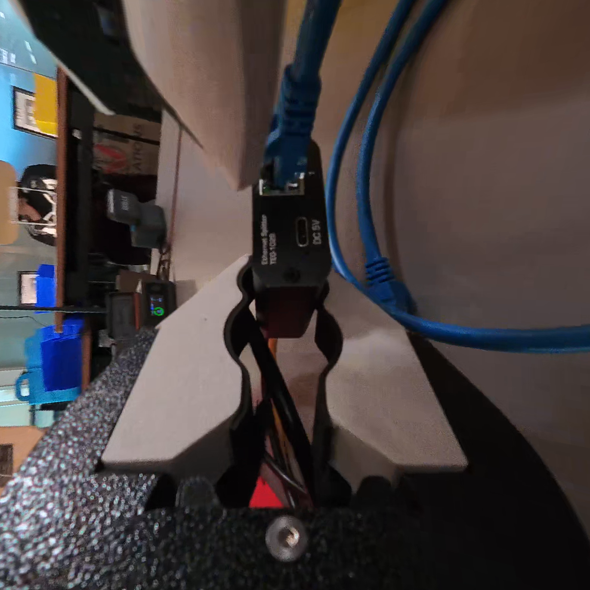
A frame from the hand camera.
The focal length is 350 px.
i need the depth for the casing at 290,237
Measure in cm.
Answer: Roughly 9.8 cm from the viewpoint.
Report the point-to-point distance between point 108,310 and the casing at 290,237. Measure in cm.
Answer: Around 50.2 cm, point to point.
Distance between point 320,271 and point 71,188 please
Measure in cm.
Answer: They're about 184.4 cm apart.
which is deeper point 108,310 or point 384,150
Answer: Point 108,310 sits farther back.
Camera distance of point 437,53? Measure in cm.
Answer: 14.6 cm.
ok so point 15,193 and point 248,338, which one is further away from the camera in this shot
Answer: It would be point 15,193.
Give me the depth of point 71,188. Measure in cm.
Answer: Roughly 154.9 cm.
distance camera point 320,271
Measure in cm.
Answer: I'd say 9.6 cm.
